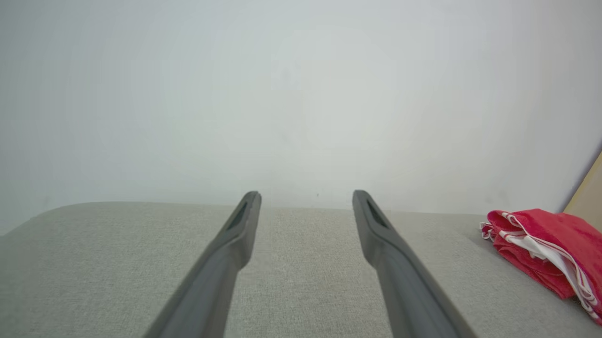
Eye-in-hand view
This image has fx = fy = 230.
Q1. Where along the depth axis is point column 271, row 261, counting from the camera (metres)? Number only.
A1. 0.29

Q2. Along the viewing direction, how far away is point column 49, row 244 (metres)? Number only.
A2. 0.28

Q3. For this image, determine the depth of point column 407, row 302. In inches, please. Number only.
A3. 2

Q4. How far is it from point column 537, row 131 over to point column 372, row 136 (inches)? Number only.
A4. 28

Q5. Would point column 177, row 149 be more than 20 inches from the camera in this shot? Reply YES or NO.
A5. YES.

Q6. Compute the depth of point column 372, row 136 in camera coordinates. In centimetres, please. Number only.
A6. 72

